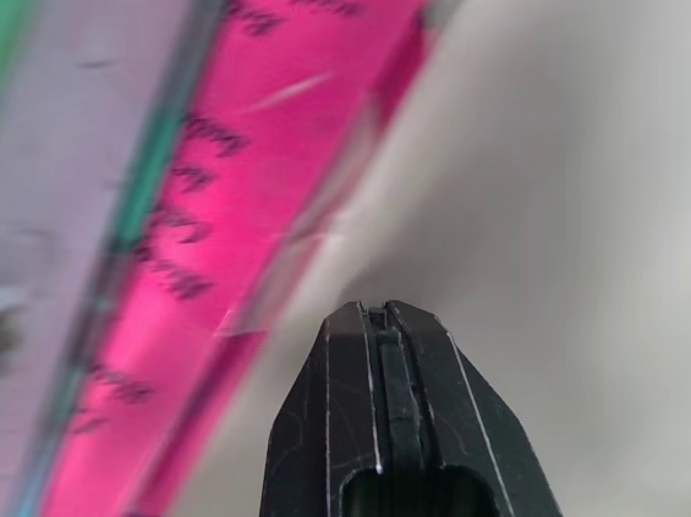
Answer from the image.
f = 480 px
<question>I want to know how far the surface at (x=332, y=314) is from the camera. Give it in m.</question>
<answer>0.082</answer>
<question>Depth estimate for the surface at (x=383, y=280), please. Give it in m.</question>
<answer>0.100</answer>
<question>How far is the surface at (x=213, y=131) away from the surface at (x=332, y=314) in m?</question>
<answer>0.037</answer>
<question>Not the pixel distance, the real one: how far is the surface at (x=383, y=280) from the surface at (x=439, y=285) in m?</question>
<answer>0.011</answer>
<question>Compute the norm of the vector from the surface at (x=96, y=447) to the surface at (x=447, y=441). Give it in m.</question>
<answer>0.076</answer>
